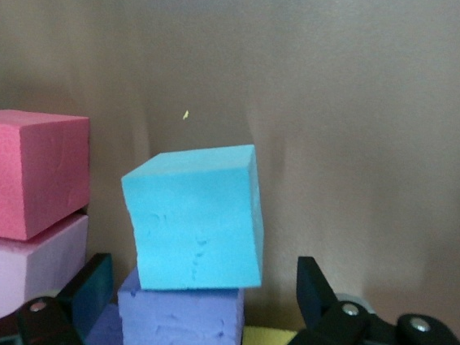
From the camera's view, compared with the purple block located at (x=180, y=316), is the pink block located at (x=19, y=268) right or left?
Left.

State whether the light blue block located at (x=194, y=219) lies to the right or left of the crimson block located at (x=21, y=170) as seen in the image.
Right.

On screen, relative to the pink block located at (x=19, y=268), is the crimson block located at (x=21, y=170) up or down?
Up.

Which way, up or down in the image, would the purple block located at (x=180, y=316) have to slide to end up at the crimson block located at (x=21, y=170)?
Up.

